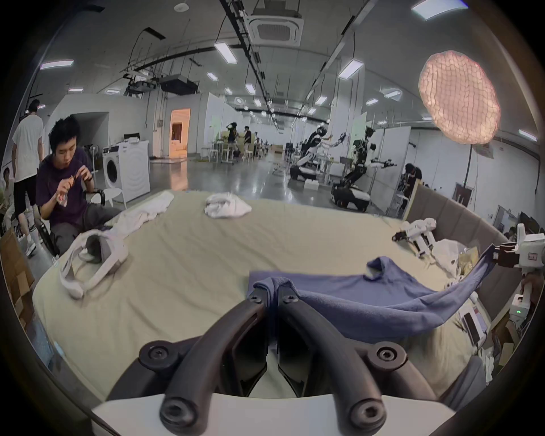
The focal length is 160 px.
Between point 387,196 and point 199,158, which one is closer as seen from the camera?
point 387,196

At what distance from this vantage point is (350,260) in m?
0.568

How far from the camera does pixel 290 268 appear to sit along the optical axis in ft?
1.627

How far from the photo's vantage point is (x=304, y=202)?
2637 mm

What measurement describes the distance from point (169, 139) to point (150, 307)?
7661mm

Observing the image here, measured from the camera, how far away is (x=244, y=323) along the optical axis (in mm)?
66

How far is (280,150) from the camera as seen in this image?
251.74 inches

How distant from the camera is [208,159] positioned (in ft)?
18.277

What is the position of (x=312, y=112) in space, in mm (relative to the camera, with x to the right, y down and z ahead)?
(1769, -4667, 5988)

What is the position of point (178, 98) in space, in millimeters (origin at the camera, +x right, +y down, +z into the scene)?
(-4105, -5206, 4876)

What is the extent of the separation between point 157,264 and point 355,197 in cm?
277.4

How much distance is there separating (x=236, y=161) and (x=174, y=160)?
2426 millimetres

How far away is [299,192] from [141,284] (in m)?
3.102

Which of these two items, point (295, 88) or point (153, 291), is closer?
point (153, 291)

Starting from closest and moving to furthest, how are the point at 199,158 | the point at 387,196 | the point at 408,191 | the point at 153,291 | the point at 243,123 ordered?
1. the point at 153,291
2. the point at 387,196
3. the point at 408,191
4. the point at 199,158
5. the point at 243,123

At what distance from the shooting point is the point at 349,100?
444.8 centimetres

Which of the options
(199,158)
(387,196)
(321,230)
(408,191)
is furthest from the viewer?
(199,158)

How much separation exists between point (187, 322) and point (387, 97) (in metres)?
8.674

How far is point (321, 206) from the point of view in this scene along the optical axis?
254.9cm

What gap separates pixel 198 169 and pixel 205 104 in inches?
135.90

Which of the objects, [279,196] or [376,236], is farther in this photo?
[279,196]

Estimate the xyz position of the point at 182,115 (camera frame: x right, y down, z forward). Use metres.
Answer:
(-3.910, -4.444, 5.336)

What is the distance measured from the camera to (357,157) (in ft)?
8.188
